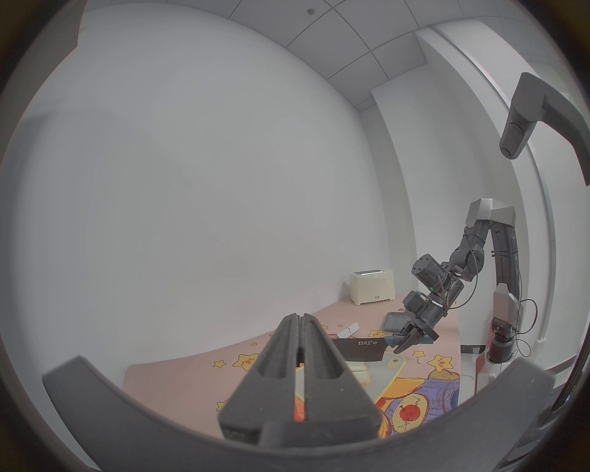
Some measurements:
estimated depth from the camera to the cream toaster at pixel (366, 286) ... 76.4cm.
